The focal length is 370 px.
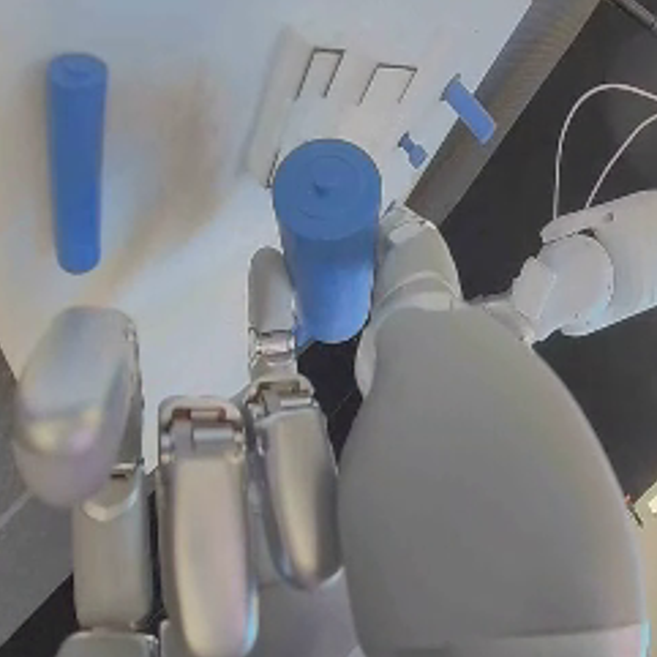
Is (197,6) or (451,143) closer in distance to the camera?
(197,6)

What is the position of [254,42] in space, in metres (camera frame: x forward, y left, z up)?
(0.114, 0.027, 0.081)

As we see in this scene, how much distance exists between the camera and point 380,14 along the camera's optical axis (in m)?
0.15

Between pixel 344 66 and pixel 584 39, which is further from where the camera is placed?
pixel 584 39

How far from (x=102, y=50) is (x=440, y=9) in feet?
0.59

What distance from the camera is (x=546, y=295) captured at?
1.060 feet

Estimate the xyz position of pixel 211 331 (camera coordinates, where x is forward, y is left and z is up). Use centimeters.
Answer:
(22.9, 7.5, -0.1)

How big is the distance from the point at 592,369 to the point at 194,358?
42.58 inches

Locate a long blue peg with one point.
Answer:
(77, 156)

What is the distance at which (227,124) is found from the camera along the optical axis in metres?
0.13

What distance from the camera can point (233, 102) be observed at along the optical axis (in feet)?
0.41

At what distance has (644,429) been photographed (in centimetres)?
84.0

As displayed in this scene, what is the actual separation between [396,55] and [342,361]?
3.307 feet

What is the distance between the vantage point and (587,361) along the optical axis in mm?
898

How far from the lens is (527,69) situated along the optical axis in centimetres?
42.0

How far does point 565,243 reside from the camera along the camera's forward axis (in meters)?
0.33

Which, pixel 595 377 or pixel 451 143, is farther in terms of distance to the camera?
pixel 595 377

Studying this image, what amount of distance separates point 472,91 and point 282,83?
0.851ft
